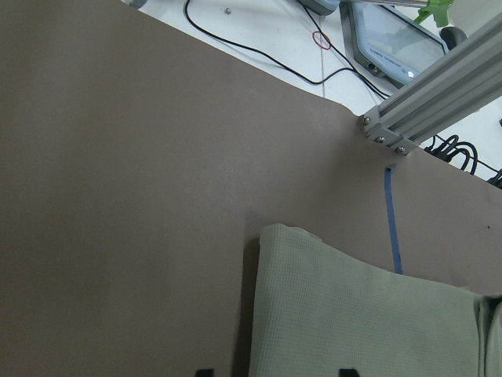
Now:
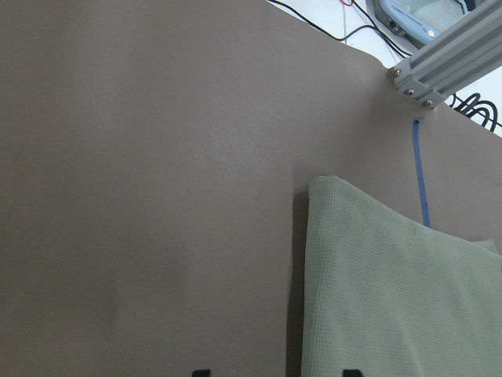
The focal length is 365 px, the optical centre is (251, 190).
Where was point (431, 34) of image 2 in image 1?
[411, 75]
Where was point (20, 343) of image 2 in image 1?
out of view
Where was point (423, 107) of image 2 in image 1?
[395, 154]
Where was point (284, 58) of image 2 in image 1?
[245, 111]
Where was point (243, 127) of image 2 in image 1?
[196, 186]
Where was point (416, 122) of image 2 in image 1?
[388, 169]
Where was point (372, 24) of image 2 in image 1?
[350, 67]
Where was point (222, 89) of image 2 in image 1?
[175, 147]
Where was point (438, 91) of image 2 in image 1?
[409, 138]
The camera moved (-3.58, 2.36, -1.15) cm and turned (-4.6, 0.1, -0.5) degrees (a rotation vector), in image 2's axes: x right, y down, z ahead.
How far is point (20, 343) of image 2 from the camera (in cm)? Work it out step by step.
Same point in image 1: out of view, so can't triangulate
Depth by eye ≈ 17.1 cm
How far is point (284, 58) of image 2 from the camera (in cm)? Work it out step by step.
Same point in image 1: (245, 111)
Lens distortion: small
Without the rotation = (245, 111) rotated by (4.6, -0.1, 0.5) degrees = (245, 80)
Shift in x = 245 - 284 = -39 px
Pixels from centre = 245 - 251 = -6 px
Depth = (focal length · move right - pixels from centre · move ahead) / shift = (365 · (-3.58) - (-6) · (-1.15)) / (-39) = (-1306.7 - 6.9) / (-39) = -1313.6 / (-39) = 33.7 cm
